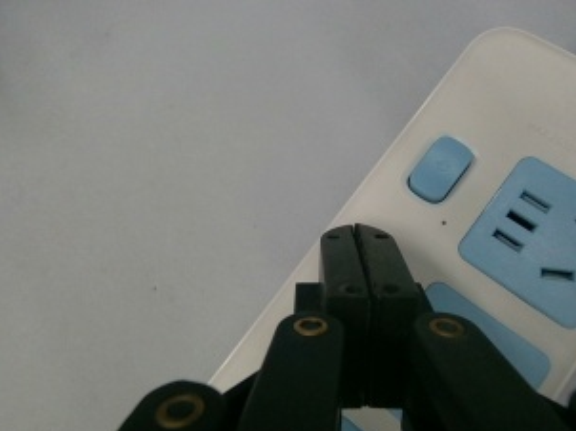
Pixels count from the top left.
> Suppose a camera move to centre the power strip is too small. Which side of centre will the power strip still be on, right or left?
right
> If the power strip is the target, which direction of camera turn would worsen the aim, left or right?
left
